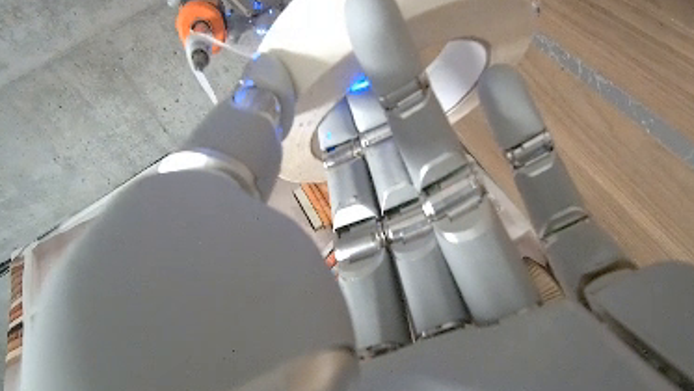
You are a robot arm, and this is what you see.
Question: From this vantage point, how far off is the spot at pixel (588,43)?
Answer: 36.5 centimetres.

Question: depth of the spot at pixel (66,13)
Answer: 81.0 centimetres.

Question: What distance separates the spot at pixel (164,30) from the camera?
Answer: 90.0 centimetres.

